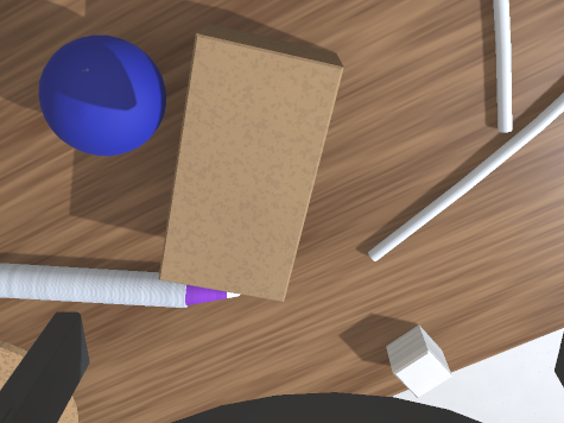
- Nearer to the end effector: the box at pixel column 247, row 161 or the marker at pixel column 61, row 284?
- Nearer: the box
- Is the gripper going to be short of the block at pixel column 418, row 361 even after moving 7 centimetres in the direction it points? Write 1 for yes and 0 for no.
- 1
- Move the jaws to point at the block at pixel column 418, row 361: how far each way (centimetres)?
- Move the gripper 4.7 centimetres to the right and 9.3 centimetres down.
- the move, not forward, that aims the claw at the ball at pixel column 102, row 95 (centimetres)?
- 7.0 centimetres to the left and 3.6 centimetres up.
